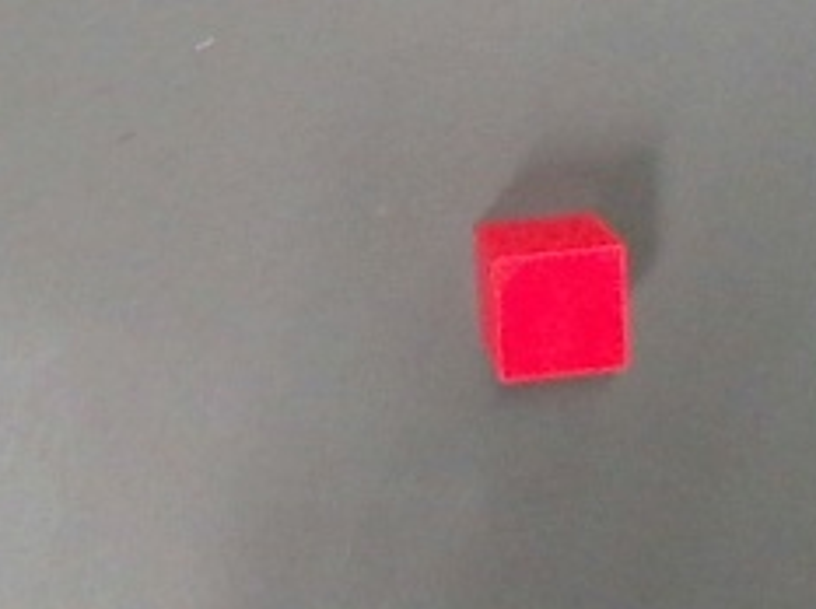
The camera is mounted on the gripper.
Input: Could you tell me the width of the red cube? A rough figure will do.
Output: 37 mm.
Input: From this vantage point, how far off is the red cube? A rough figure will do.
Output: 351 mm.
